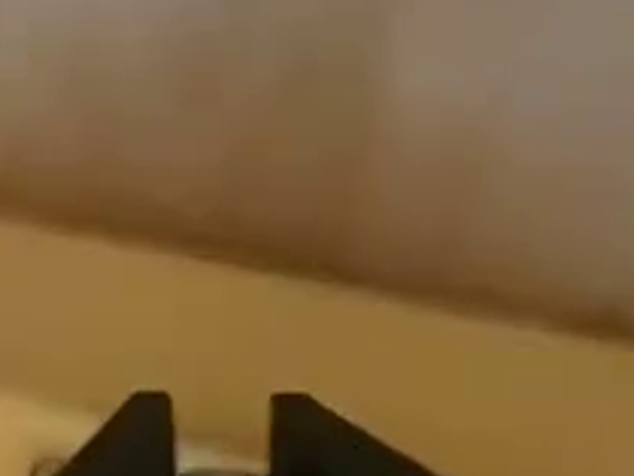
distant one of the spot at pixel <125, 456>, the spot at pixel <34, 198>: the spot at pixel <34, 198>
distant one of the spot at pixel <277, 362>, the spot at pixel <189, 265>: the spot at pixel <189, 265>
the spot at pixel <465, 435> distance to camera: 0.13 m
